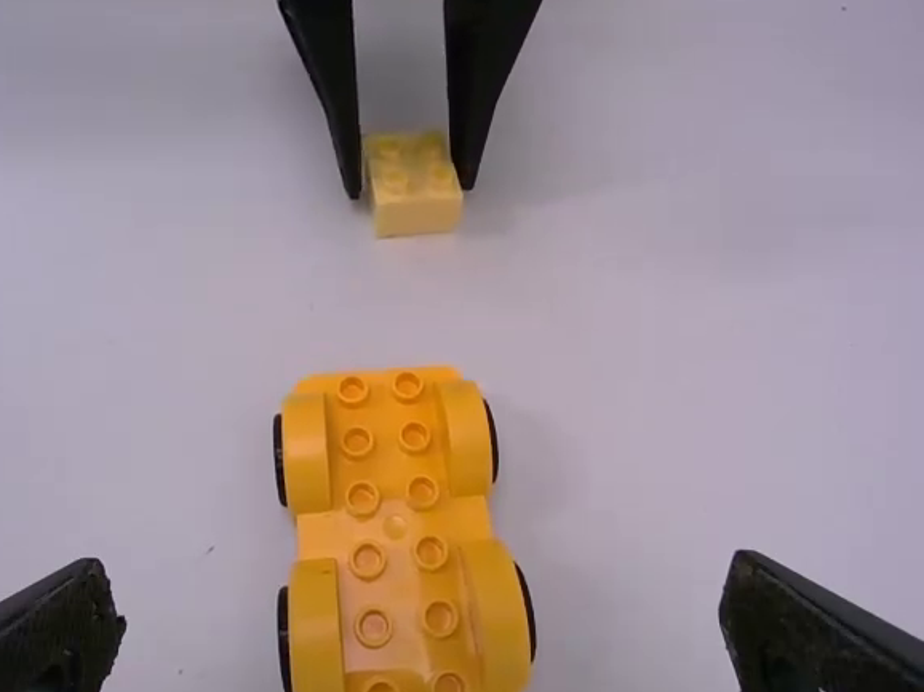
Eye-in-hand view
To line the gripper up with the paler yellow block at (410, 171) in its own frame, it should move 0.1 inches left and 1.4 inches up.
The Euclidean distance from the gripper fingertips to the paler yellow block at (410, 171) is 6.7 inches.
